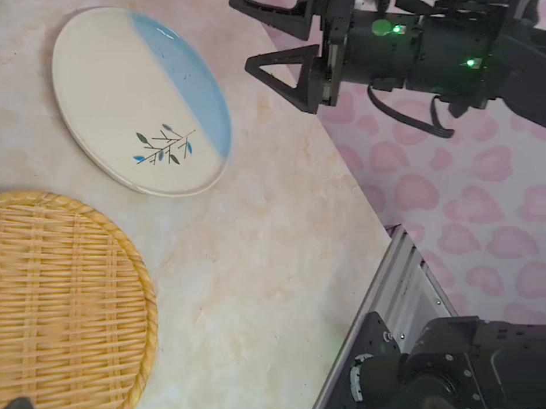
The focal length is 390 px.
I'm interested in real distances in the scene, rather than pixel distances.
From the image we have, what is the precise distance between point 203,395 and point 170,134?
0.245 m

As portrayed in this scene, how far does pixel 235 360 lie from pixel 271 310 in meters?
0.073

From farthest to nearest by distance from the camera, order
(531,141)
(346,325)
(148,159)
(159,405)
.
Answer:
(531,141), (346,325), (148,159), (159,405)

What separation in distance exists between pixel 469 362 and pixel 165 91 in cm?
39.2

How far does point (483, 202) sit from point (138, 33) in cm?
56.9

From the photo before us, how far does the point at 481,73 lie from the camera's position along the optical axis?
0.315m

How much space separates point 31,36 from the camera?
0.331 m

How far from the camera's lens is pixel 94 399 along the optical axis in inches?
10.35

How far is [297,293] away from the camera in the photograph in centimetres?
47.6

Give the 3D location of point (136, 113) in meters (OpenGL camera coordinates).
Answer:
(-0.142, 0.087, -0.385)

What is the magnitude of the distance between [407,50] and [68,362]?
34.0 centimetres

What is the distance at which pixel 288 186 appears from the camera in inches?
21.08

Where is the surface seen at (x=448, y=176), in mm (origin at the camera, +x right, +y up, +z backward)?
(278, 43, -673)

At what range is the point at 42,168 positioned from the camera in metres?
0.302

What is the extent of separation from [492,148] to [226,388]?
1.689 feet

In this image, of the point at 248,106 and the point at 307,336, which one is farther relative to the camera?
the point at 248,106

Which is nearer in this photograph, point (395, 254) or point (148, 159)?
point (148, 159)

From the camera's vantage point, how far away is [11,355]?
0.239m

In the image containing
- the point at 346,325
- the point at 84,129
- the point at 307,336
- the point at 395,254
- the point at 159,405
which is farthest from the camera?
the point at 395,254

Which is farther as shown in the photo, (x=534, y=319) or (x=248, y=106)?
(x=534, y=319)

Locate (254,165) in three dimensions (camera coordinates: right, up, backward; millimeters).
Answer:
(-27, 47, -498)

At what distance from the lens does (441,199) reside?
0.696 meters

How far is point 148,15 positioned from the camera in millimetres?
433
